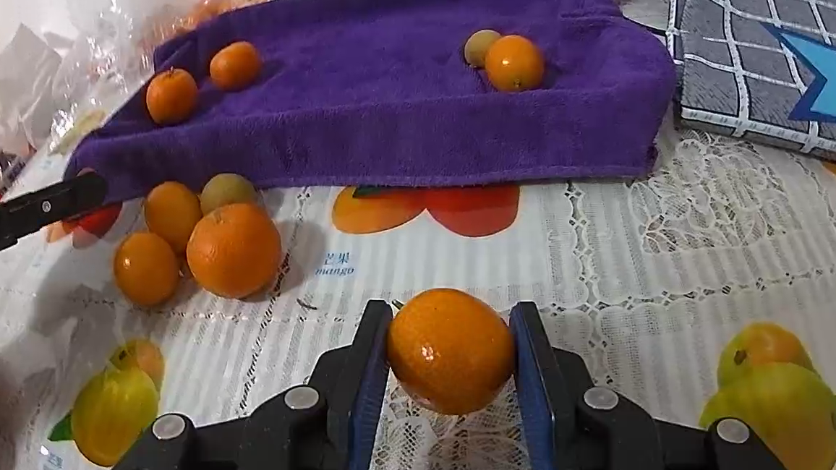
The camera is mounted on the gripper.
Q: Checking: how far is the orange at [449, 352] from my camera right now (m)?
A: 0.096 meters
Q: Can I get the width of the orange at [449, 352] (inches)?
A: 1.2 inches
